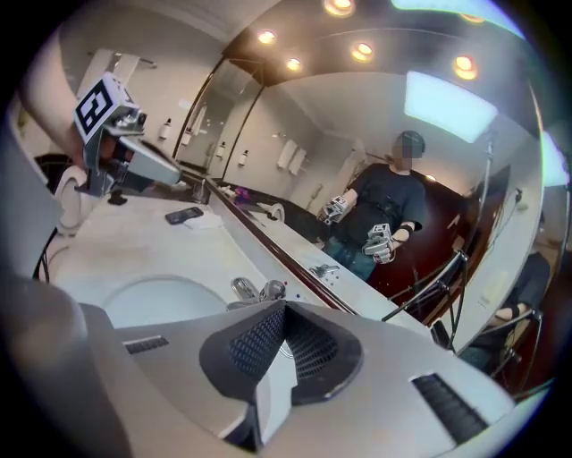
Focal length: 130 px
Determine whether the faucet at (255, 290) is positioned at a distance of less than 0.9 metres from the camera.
yep

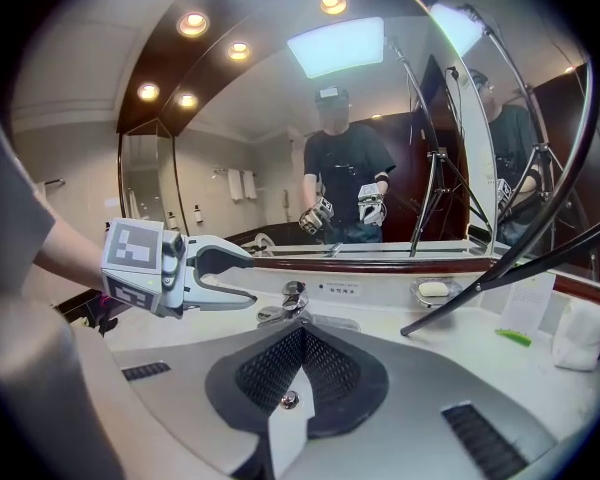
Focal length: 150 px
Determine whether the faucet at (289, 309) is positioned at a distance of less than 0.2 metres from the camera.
nope

